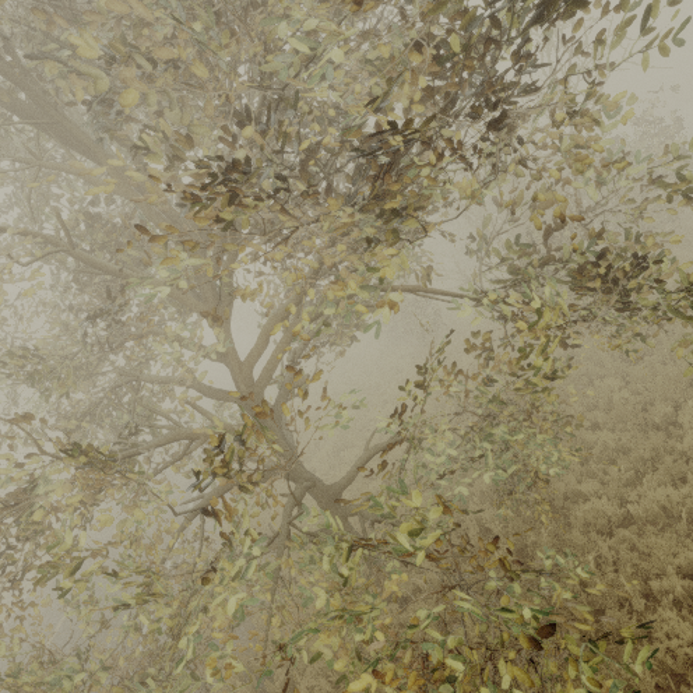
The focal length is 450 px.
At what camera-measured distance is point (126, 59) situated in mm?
3837

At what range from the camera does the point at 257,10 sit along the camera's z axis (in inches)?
145

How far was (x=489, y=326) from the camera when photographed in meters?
17.9

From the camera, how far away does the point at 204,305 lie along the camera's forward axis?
6.82m

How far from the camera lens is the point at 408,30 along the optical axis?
3538mm

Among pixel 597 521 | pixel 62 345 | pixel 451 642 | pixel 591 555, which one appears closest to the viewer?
pixel 451 642

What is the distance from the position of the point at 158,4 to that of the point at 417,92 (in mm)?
2667

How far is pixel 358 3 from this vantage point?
104 inches

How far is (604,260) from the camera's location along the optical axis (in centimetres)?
512

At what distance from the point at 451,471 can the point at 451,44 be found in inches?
196

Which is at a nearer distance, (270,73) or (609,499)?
(270,73)

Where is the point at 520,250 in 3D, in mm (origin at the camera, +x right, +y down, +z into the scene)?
(2199, -1197, 5746)

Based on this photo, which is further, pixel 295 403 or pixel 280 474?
pixel 295 403

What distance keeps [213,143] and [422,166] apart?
2535 millimetres

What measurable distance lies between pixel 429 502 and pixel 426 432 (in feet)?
4.27

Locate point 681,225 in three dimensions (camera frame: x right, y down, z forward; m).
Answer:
(11.84, -4.24, 16.17)

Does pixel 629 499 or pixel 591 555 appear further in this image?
pixel 629 499

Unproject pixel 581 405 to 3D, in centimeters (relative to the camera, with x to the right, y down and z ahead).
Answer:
(572, 147, 1091)

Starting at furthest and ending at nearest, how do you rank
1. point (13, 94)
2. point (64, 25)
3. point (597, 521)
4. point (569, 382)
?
point (569, 382) → point (597, 521) → point (13, 94) → point (64, 25)

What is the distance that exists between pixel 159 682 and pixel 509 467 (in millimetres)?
5429

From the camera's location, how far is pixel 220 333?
6.53 m

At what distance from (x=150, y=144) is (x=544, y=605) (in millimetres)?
7858
